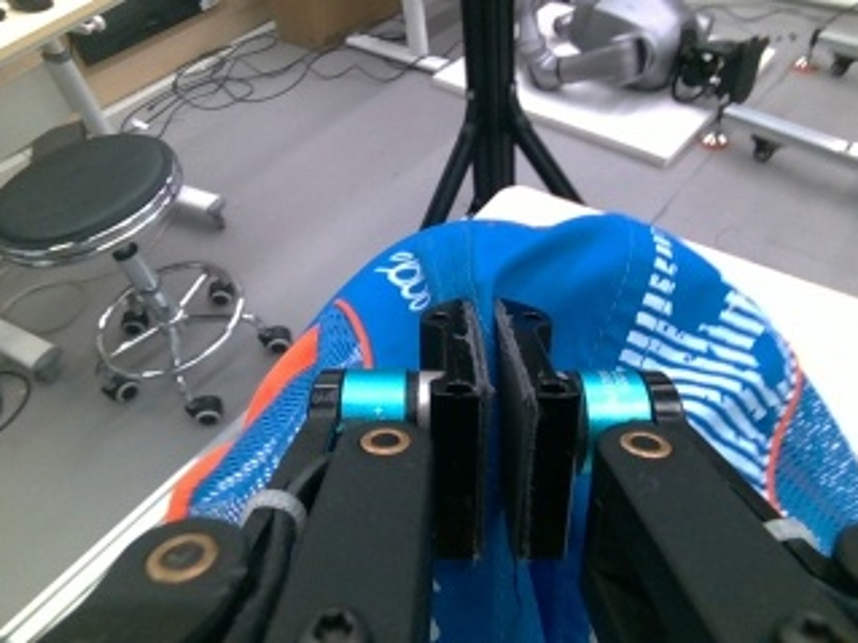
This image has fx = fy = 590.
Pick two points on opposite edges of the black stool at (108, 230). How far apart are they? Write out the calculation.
Actual span ≈ 48.5 cm
Opposite edges: (52, 154), (203, 357)
Apparent span = √((203 − 52)² + (357 − 154)²) = 253 px
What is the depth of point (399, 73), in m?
2.072
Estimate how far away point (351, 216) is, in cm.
159.1
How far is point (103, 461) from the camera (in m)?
1.175
